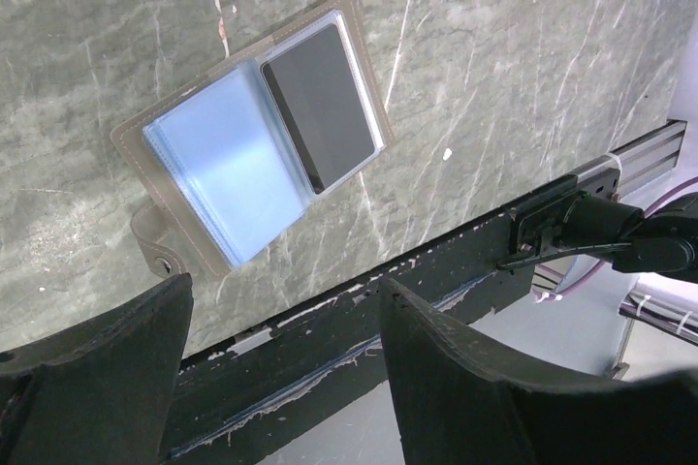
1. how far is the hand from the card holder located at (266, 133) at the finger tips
112 millimetres
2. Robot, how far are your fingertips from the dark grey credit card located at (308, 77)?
138 millimetres
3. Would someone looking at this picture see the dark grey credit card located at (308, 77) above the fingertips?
yes
